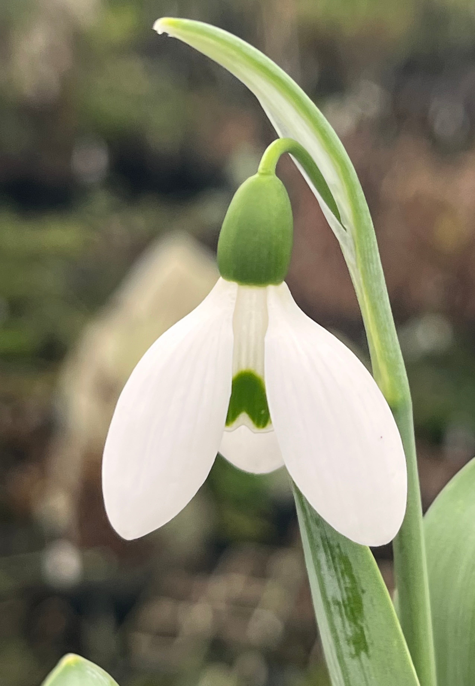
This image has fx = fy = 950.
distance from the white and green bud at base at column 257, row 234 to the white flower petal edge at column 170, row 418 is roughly 2 cm
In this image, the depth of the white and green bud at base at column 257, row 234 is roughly 9 cm.
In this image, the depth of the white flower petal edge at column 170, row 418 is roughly 9 cm.
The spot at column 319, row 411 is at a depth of 9 cm.
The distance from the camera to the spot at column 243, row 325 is 10 cm.
